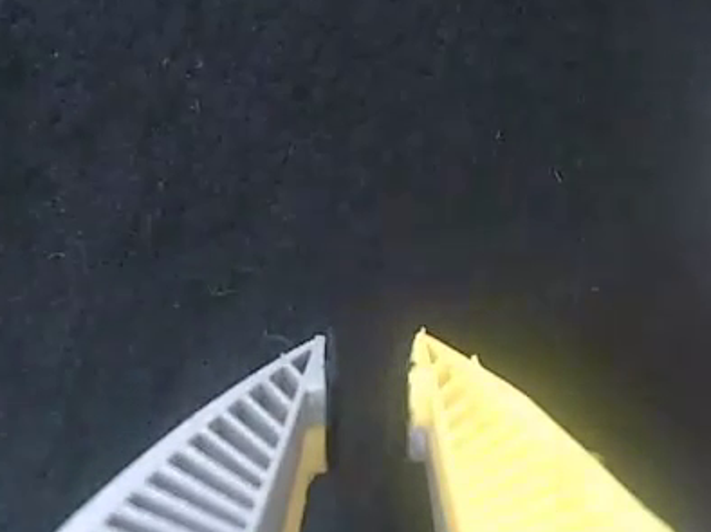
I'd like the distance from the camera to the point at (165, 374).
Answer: Estimated at 170 millimeters.
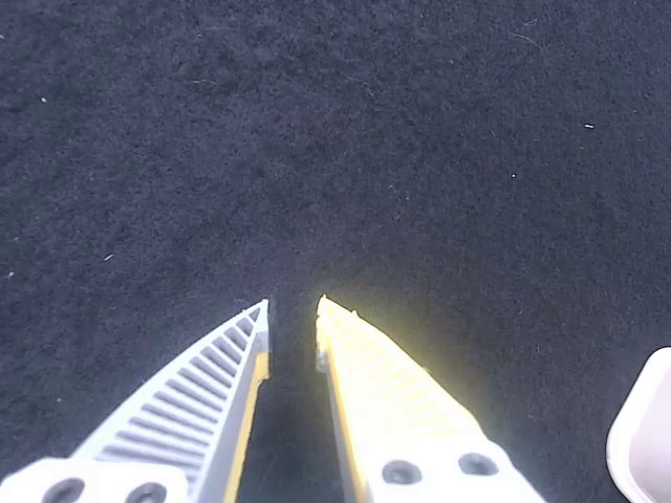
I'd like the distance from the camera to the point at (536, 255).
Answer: Estimated at 206 millimeters.
